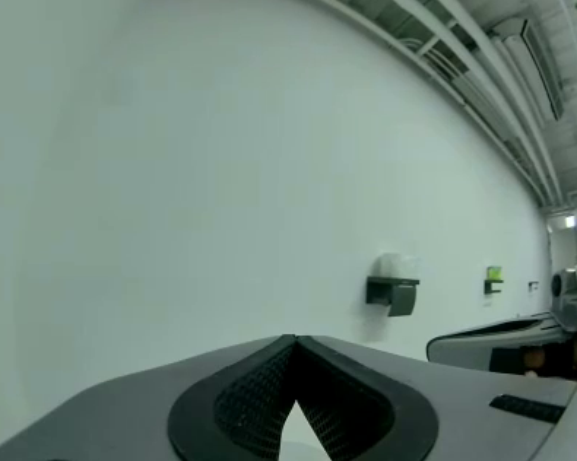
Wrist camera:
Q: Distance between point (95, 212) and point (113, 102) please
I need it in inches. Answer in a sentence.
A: As the crow flies, point (95, 212) to point (113, 102) is 12.3 in.
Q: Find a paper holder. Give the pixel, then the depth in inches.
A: (392, 291), 26.2 in
